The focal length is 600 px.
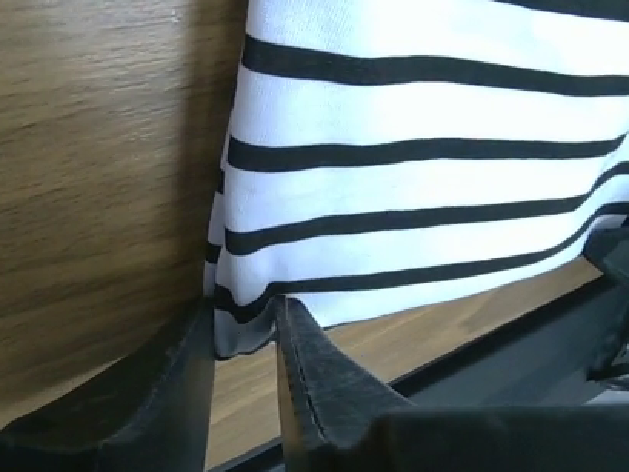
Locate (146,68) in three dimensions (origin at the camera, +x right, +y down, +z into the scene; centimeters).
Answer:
(-3.0, -3.0, 10.5)

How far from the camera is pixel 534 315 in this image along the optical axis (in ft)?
0.99

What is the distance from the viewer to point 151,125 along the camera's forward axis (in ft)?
0.37

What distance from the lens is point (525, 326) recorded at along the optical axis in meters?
0.30

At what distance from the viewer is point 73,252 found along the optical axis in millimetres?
117

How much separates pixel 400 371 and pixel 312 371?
15.2 centimetres

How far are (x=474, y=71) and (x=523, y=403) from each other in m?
0.27

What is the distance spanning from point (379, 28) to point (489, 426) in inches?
3.90

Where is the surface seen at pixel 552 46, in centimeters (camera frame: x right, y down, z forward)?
(5.9, -4.7, 15.6)

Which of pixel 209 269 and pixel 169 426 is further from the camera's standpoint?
pixel 209 269

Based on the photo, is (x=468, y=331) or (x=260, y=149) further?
(x=468, y=331)

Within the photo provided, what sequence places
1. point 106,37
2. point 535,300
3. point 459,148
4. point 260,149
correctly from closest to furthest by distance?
point 106,37 < point 260,149 < point 459,148 < point 535,300

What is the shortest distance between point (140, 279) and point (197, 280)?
0.02 m

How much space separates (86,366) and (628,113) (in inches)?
6.77

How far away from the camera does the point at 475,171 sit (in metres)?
0.17

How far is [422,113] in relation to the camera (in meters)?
0.14

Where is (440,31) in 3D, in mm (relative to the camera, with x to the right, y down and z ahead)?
(27, -44, 131)

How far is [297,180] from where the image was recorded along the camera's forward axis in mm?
132

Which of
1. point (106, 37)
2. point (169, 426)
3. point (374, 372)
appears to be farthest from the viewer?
point (374, 372)

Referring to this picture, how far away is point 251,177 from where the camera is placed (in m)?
0.12

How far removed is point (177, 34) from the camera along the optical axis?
10.5 centimetres

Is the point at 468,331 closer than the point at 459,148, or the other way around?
the point at 459,148
